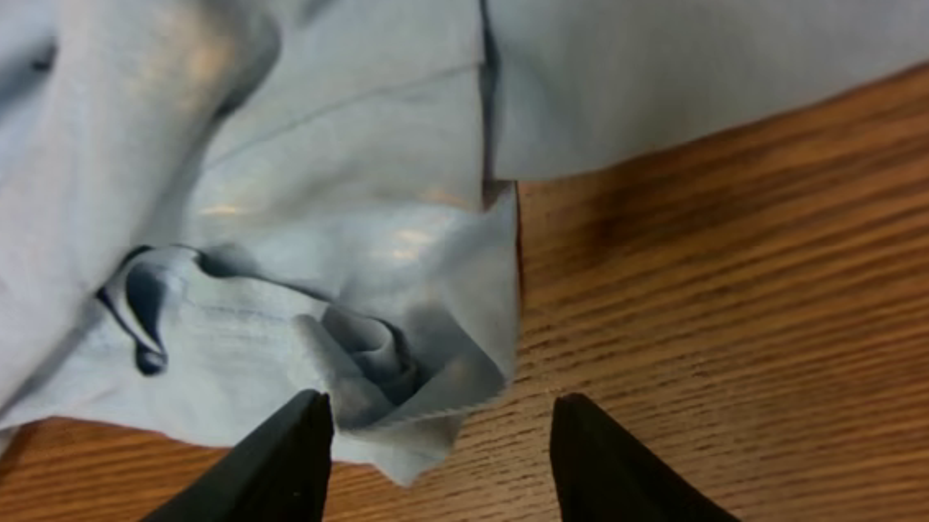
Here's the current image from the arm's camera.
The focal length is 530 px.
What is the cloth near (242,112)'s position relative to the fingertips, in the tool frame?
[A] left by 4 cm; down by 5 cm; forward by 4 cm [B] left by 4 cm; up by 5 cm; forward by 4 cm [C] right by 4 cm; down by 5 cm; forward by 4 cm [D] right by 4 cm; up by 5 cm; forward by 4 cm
[B]
